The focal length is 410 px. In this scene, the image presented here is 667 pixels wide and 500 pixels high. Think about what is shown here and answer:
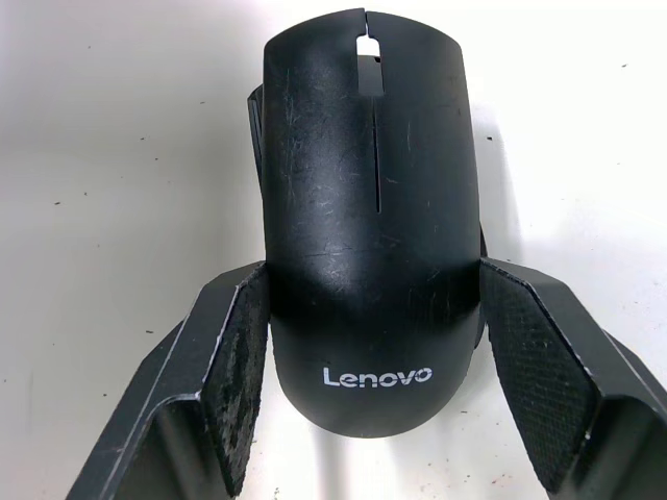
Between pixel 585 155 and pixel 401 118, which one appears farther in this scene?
pixel 585 155

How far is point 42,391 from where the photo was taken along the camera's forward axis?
121mm

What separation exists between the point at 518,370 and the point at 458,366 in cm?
1.9

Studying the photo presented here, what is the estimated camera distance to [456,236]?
0.095 meters

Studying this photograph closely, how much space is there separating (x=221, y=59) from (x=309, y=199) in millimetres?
84

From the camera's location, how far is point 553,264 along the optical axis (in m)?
0.130

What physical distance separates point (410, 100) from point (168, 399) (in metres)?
0.079

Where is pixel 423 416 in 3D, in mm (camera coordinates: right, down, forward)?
(21, 39, 94)

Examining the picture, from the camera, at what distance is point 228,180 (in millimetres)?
135

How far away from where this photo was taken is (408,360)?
0.087 metres

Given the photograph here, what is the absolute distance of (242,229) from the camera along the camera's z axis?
0.131 m

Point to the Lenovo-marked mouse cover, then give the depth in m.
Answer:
(371, 218), 0.089 m

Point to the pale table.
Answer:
(115, 157)

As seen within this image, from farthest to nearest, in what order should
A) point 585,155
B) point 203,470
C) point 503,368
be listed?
point 585,155 → point 503,368 → point 203,470

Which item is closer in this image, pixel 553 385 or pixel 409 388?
pixel 553 385

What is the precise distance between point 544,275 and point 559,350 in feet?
0.068

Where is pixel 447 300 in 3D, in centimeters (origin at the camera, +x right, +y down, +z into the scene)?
(2.6, 1.2, 9.1)

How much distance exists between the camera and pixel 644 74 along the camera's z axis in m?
0.148

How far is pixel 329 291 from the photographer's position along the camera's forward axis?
8.8 centimetres
